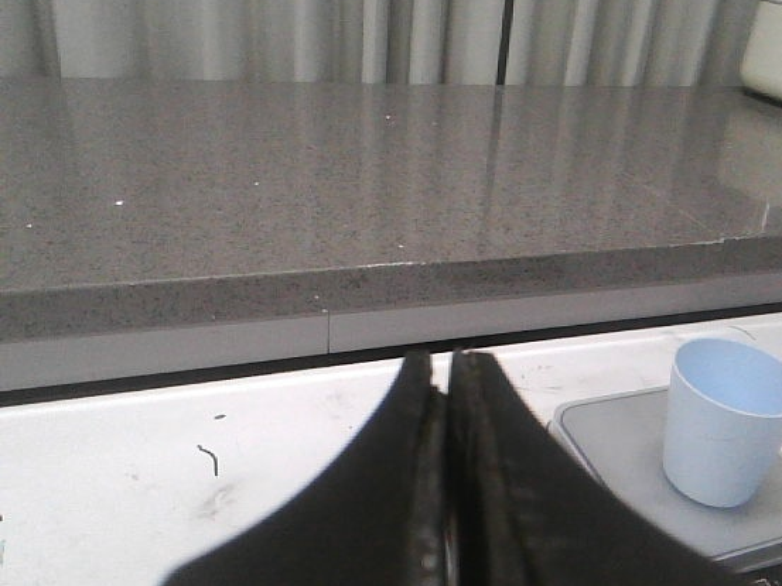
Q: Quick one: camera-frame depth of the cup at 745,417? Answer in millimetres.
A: 385 millimetres.
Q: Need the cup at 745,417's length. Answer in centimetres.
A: 10.3 centimetres.
